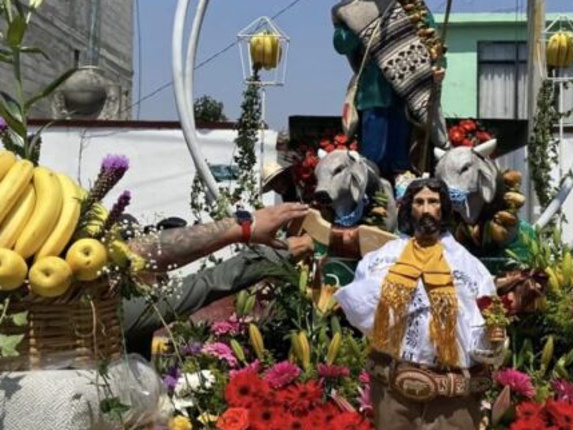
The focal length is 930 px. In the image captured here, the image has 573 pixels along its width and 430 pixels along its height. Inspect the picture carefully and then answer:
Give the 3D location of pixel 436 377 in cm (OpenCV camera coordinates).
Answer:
(56, 60, 344)

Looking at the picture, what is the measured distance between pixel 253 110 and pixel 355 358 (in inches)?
123

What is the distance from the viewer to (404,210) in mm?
3665

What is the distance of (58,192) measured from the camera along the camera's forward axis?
8.92ft

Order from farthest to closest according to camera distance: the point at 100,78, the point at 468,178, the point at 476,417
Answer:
1. the point at 100,78
2. the point at 468,178
3. the point at 476,417

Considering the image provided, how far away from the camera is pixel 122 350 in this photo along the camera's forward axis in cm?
292

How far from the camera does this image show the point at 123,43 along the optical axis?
1048 inches

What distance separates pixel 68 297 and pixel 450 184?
3.36m

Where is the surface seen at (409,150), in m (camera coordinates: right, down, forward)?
(0.83, -0.44, 6.24)

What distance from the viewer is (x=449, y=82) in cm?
2106

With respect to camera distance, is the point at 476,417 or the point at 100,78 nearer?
the point at 476,417

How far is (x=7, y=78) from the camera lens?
64.5 ft

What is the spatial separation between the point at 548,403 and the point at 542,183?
273 cm

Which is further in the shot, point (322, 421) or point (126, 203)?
point (322, 421)

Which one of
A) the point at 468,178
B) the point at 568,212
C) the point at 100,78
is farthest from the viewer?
the point at 100,78

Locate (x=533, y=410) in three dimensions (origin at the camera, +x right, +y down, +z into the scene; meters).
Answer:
(1.24, 0.98, 4.61)

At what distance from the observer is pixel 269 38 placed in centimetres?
819

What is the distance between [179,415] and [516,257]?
2671 mm

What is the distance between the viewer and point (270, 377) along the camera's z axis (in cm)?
497

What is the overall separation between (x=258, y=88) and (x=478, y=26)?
45.8 feet

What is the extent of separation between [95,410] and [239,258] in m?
1.99

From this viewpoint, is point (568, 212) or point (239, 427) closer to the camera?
point (239, 427)

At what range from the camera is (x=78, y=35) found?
22.9 metres
